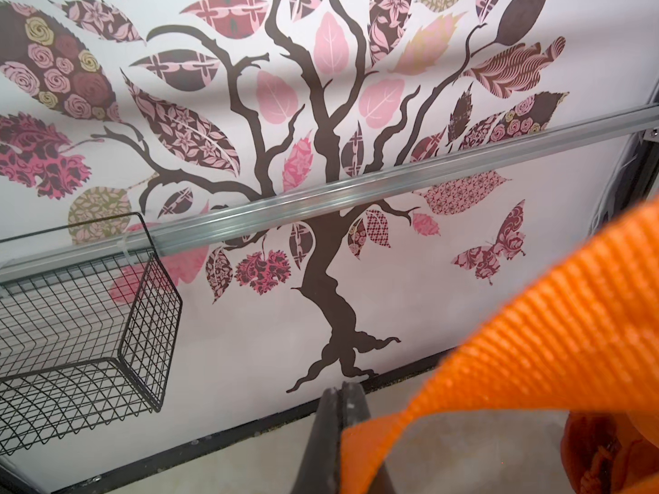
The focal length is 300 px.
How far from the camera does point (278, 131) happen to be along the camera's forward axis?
370mm

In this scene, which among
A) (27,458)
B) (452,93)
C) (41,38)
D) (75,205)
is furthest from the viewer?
(27,458)

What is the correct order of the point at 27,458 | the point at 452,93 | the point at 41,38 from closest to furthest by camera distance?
the point at 41,38 < the point at 452,93 < the point at 27,458

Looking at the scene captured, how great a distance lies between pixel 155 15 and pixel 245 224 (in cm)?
21.7

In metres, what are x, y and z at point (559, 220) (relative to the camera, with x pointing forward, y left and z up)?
(0.623, -0.483, 0.052)

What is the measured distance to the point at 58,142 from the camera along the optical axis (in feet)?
1.038

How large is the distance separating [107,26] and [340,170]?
0.279 metres

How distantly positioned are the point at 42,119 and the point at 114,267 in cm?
16.2

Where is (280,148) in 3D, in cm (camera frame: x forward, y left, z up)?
(38.3, 6.2, 11.7)

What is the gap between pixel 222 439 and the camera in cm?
59.6

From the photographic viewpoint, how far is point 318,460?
69 mm

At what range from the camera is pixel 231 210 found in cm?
39.7

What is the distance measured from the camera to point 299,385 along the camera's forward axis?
63.6cm

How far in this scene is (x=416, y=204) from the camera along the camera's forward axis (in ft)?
1.647

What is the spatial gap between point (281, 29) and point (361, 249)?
31.6 centimetres

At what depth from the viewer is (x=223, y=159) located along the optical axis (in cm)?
37.0

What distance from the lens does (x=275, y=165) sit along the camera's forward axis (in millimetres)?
393

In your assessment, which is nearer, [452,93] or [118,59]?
[118,59]

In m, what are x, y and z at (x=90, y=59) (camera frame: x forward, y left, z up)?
(0.286, 0.225, 0.166)

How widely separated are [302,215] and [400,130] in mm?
176

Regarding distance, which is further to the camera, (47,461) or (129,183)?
(47,461)

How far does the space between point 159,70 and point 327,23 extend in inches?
7.06

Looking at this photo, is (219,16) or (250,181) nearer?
(219,16)
